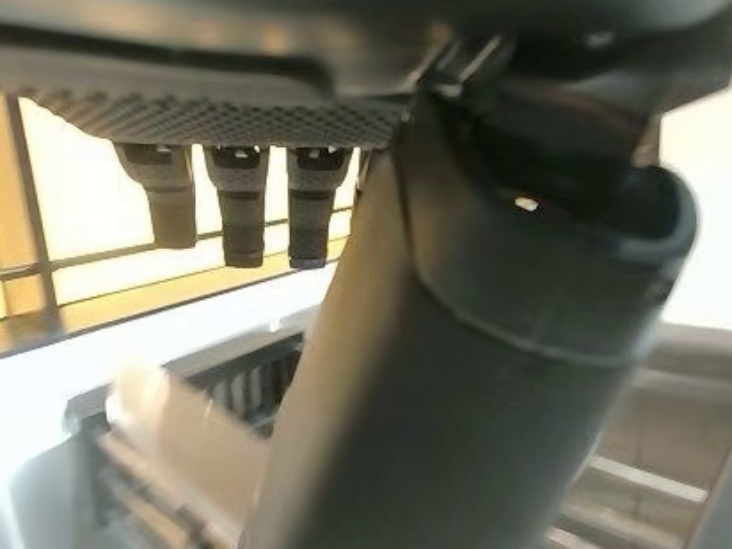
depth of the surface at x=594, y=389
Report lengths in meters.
0.07 m
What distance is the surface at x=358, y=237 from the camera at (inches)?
3 in
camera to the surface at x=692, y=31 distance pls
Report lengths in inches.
2 in
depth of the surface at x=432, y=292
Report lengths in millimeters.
62 mm
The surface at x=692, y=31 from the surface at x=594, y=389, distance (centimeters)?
4 cm
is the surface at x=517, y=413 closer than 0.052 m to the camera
no
